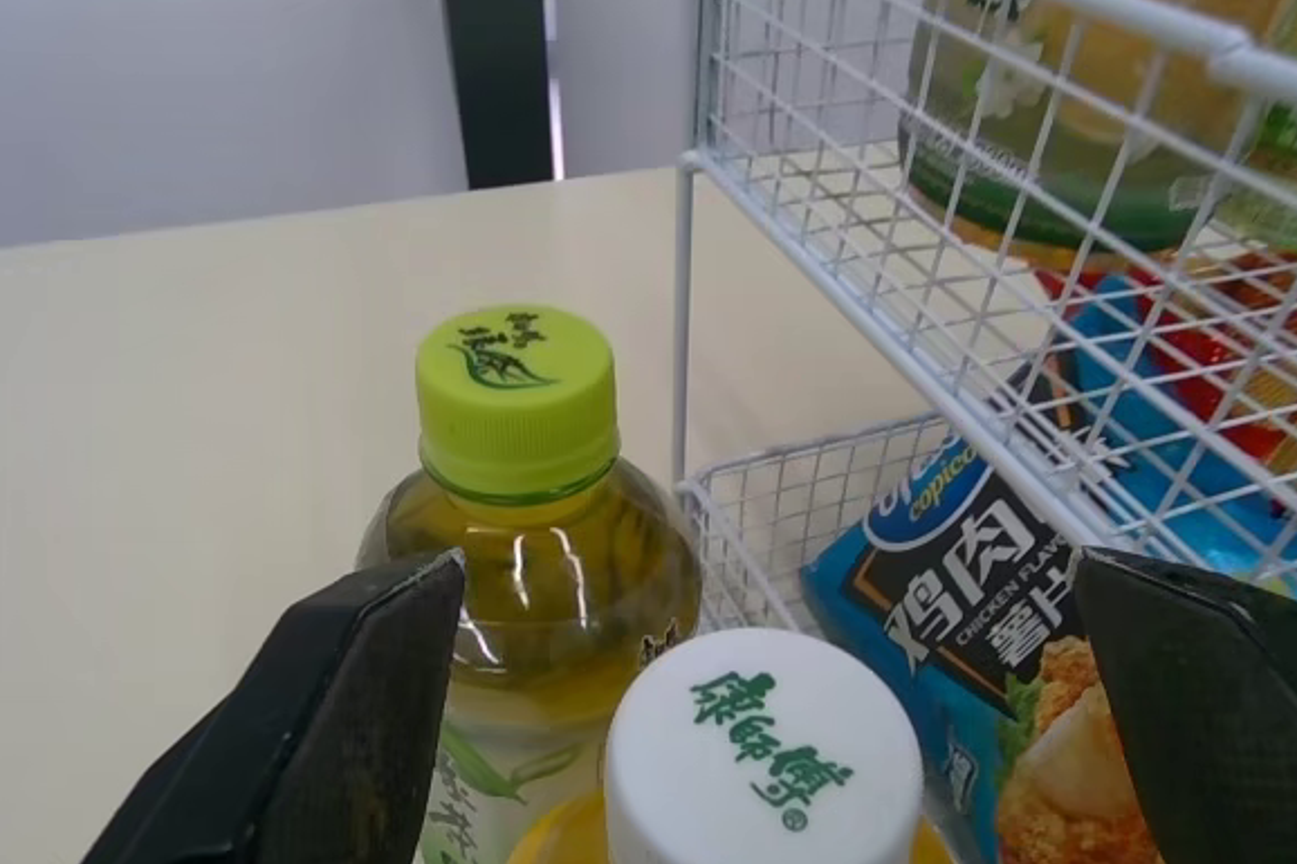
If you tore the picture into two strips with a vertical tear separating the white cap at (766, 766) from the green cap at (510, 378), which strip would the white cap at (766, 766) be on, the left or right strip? right
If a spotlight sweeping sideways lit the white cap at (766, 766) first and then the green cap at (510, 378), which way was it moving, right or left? left
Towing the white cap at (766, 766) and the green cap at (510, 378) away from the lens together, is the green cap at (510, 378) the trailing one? no
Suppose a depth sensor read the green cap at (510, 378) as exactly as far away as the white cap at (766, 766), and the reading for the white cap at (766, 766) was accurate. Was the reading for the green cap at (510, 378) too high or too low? too low
